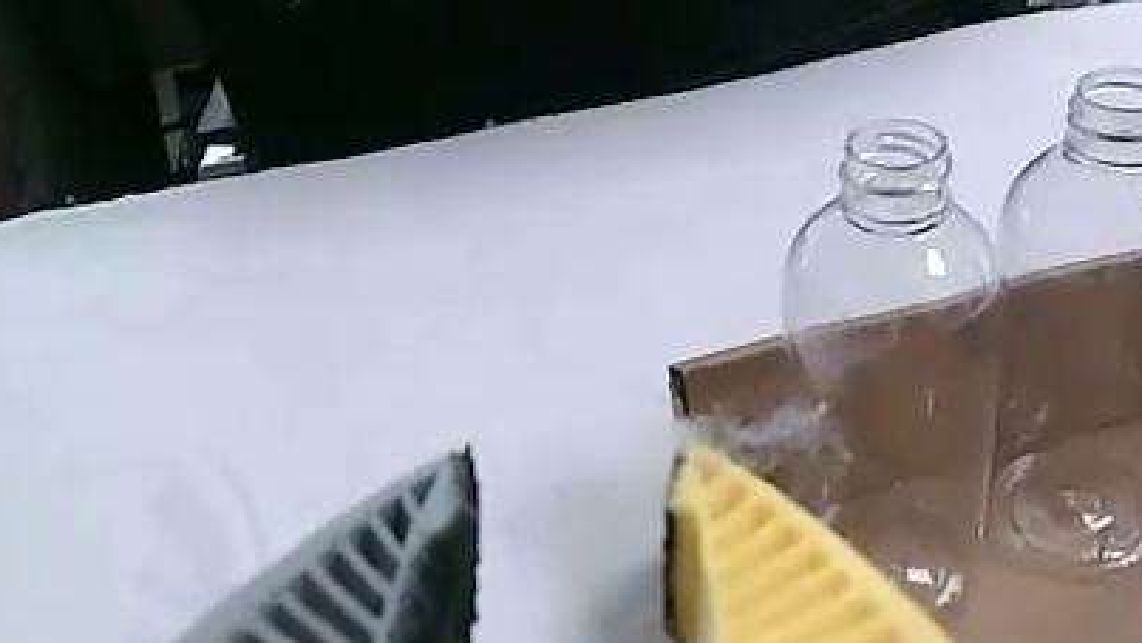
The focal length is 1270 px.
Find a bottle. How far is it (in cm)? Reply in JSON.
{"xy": [891, 267], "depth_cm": 23.2}
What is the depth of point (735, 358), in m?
0.274
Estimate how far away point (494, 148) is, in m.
0.476
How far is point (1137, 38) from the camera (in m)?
0.479
